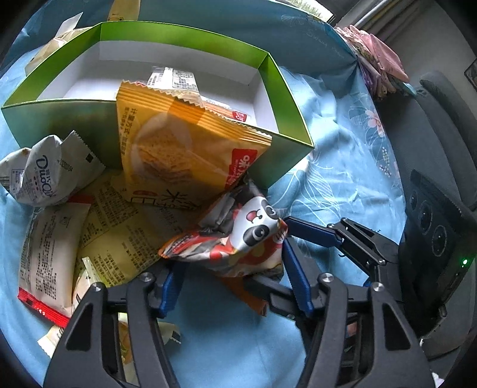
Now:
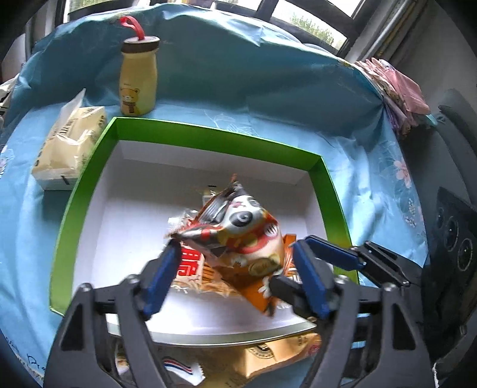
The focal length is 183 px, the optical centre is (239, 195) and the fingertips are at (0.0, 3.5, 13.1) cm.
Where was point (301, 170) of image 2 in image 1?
[252, 68]
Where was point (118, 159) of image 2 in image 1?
[94, 58]
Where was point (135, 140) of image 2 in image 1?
[112, 40]
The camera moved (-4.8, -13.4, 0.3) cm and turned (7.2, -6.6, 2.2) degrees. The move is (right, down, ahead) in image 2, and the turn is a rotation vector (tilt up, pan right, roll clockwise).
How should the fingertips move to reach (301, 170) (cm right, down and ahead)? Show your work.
Same point in image 1: (252, 68)
Lens distortion: too large to triangulate
Depth ≈ 25.5 cm
Right of the camera ≈ 9.0 cm
Down from the camera ≈ -3.6 cm
Offset = (right, down, depth) − fingertips = (9.0, -3.6, 25.5) − (0.0, 3.5, 13.1) = (9.0, -7.1, 12.4) cm
Is that point where the fingertips would close? no
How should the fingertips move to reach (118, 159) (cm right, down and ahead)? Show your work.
Same point in image 1: (94, 58)
Lens distortion: too large to triangulate
Depth ≈ 19.3 cm
Right of the camera ≈ -15.4 cm
Down from the camera ≈ -4.5 cm
Offset = (right, down, depth) − fingertips = (-15.4, -4.5, 19.3) − (0.0, 3.5, 13.1) = (-15.4, -8.0, 6.2) cm
Is that point where the fingertips would close? no
